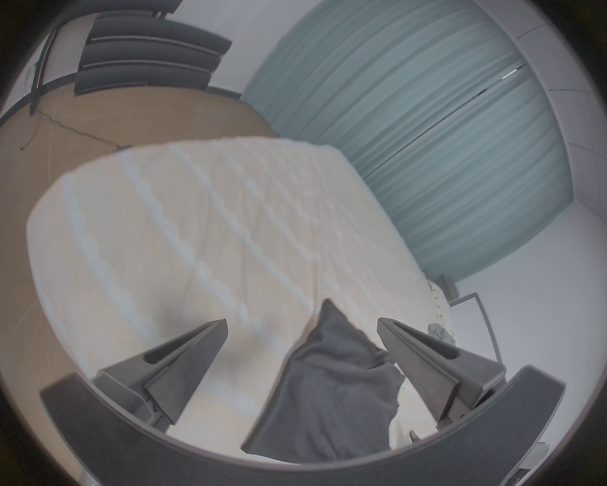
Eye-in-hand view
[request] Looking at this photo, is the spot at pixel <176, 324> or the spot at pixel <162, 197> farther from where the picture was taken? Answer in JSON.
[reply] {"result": "spot at pixel <162, 197>"}
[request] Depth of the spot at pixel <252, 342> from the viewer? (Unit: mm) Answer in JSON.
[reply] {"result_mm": 152}
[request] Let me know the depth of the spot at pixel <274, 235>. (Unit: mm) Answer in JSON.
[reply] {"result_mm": 244}
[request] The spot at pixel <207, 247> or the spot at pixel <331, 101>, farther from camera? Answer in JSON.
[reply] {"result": "spot at pixel <331, 101>"}
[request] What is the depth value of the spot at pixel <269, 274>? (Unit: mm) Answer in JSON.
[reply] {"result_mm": 207}
